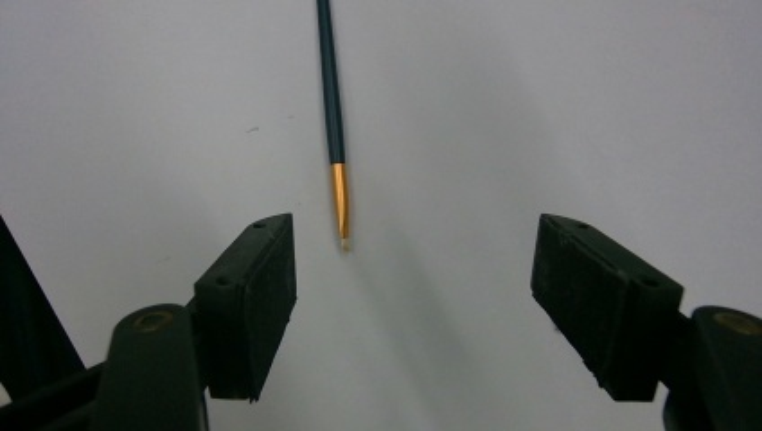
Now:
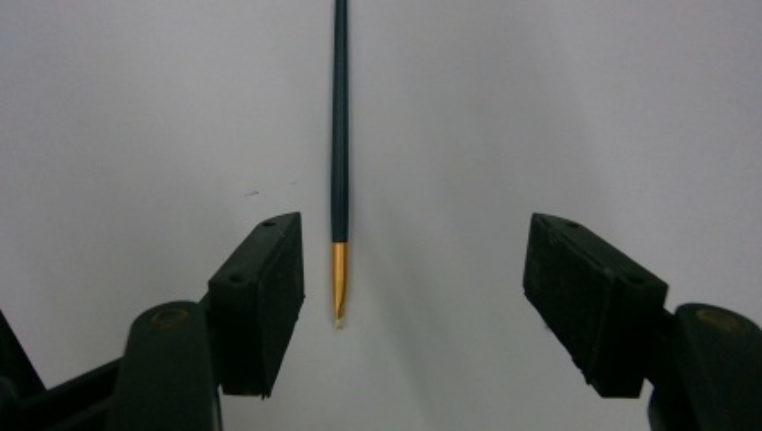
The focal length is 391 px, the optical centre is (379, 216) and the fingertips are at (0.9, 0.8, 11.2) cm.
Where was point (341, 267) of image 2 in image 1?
[341, 187]
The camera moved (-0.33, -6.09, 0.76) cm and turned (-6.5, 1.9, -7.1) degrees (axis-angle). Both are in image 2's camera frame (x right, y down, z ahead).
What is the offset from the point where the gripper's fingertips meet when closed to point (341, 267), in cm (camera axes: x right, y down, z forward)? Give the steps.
In image 1: (341, 187)
Lens distortion: small
Without the rotation = (341, 187) rotated by (6.5, -1.9, 7.1) degrees = (334, 136)
Parallax in y = 136 − 267 = -131 px
Pixels from centre = 136 − 216 = -80 px
Depth = (focal length × move down − pixels from centre × move ahead) / parallax = (391 × (-6.09) − (-80) × 0.76) / (-131) = (-2381.19 − (-60.8)) / (-131) = -2320.39 / (-131) = 17.7 cm
Right of the camera = (x − centre x) × depth / focal length = (341 − 379) × 17.7 / 391 = -1.7 cm
Down from the camera = (y − centre y) × depth / focal length = (267 − 216) × 17.7 / 391 = 2.3 cm
From the fingertips = (right, down, depth) − fingertips = (-1.7, 2.3, 17.7) − (0.9, 0.8, 11.2) = (-2.6, 1.5, 6.5) cm
Is that point where the fingertips would close? no
